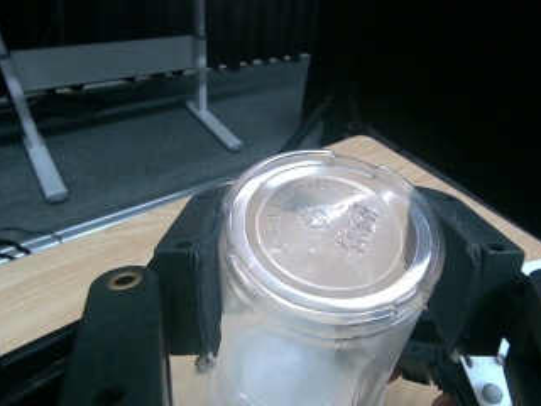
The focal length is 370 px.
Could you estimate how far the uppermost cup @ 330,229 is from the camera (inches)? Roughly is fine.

approximately 4 inches

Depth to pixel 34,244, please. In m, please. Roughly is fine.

approximately 1.15 metres

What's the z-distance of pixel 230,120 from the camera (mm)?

approximately 1911 millimetres

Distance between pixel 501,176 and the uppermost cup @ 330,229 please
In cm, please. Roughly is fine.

approximately 112 centimetres

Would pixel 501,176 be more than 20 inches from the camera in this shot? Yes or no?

yes

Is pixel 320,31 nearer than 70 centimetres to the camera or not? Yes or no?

no

